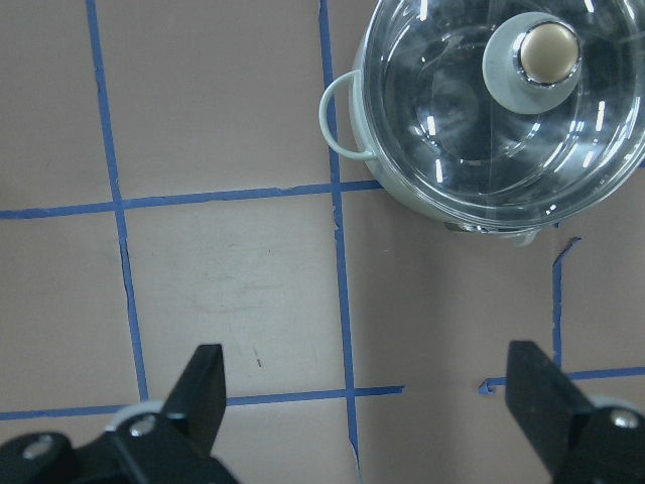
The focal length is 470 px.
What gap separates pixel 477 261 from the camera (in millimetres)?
518

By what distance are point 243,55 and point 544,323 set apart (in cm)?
43.7

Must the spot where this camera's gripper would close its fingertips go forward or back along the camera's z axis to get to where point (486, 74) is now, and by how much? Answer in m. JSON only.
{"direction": "forward", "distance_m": 0.173}

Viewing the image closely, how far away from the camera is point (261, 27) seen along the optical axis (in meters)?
0.484

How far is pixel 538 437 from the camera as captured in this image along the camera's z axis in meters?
0.123

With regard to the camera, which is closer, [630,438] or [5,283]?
[630,438]

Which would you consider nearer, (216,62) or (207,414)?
(207,414)

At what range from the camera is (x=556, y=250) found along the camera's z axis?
516 millimetres

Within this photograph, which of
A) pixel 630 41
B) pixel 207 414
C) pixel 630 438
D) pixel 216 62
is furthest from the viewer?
pixel 216 62

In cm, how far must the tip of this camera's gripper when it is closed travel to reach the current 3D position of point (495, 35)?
26.9

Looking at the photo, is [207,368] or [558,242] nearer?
[207,368]

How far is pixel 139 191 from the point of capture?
50.7cm

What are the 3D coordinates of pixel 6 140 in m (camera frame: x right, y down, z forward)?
(-0.345, -0.106, 0.499)

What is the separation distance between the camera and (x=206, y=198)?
50.9 centimetres

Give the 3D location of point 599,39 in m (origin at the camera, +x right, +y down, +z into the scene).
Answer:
(0.222, -0.166, 0.389)

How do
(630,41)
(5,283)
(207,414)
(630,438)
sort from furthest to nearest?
(5,283)
(630,41)
(207,414)
(630,438)

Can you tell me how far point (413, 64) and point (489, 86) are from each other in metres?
0.125

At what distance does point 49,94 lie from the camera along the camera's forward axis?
49.3cm

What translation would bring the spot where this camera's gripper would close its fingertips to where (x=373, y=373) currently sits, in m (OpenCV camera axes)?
(0.037, 0.113, 0.377)

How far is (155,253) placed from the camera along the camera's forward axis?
517 mm

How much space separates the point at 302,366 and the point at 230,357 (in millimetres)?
83

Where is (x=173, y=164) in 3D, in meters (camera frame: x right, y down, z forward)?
(-0.168, -0.081, 0.504)

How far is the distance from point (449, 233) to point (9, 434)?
557 millimetres

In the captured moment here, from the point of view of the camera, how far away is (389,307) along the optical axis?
0.526m

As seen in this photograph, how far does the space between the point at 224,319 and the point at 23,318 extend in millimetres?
225

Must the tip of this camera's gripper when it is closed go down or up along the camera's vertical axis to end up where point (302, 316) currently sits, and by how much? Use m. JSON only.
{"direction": "down", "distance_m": 0.046}

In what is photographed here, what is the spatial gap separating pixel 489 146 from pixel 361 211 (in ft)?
0.476
